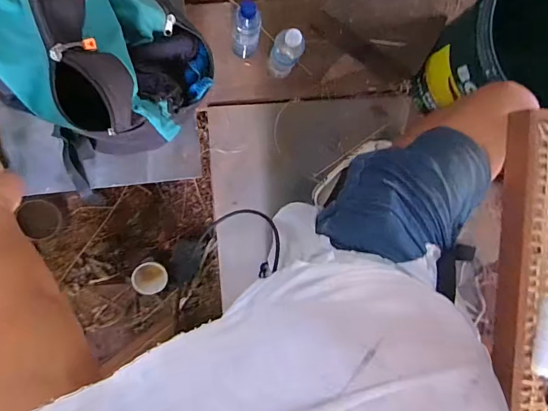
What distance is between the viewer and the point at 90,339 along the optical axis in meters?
1.150

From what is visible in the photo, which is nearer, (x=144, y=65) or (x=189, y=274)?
(x=144, y=65)

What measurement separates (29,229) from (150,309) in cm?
42.0

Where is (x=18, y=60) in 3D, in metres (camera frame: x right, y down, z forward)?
(-0.283, -0.162, 0.402)

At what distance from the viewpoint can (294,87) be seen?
0.922 metres

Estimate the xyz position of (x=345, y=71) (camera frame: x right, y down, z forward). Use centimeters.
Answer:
(18.3, -34.6, 94.0)

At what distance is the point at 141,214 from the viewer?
117.0cm

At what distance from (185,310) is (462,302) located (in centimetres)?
79.2

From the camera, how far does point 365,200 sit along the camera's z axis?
0.536 metres

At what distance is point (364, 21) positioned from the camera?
2.821 ft

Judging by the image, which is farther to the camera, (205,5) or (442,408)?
(205,5)

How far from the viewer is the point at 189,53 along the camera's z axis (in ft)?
1.926

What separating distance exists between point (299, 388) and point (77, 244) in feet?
3.553

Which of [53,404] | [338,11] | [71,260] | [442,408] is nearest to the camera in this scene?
[53,404]

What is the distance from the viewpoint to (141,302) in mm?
1172

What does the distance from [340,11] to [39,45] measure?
679mm

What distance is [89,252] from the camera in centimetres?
115.2

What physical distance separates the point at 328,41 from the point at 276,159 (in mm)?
324

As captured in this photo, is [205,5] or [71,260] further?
[71,260]

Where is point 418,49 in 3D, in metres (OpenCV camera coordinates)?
(0.341, -0.368, 0.861)

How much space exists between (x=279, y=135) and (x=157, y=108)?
39.5cm

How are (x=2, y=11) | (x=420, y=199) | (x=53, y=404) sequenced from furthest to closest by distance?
(x=420, y=199), (x=2, y=11), (x=53, y=404)

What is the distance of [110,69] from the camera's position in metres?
0.453
